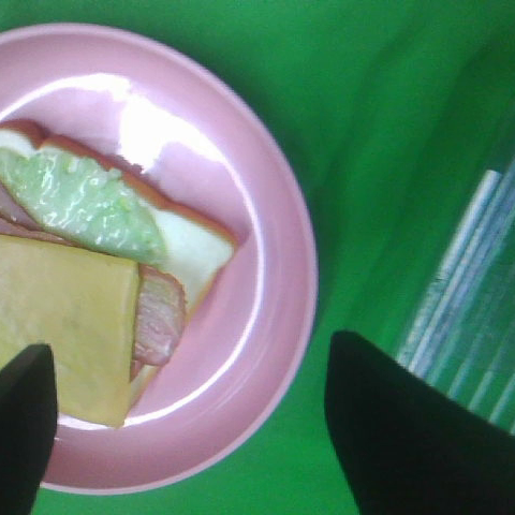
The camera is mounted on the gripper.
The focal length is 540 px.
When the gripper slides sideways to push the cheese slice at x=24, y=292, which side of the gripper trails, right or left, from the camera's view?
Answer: right
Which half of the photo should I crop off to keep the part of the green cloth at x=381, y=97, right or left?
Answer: left
